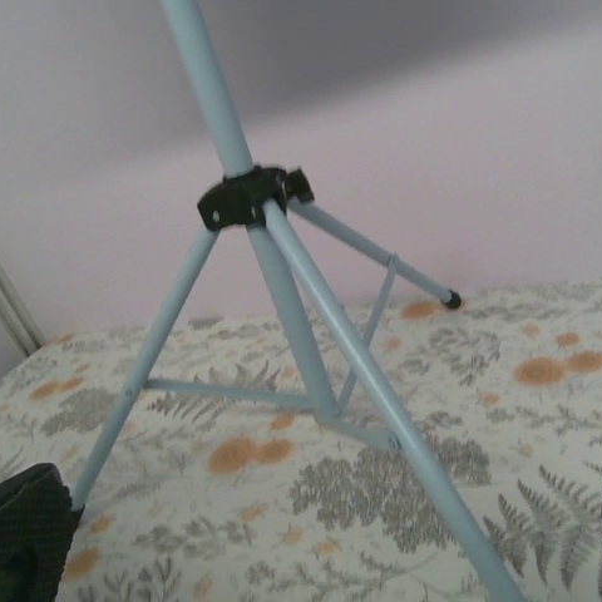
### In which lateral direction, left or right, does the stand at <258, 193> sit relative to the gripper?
Hmm, left.

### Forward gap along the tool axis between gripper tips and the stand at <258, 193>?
I'd say 237 mm.

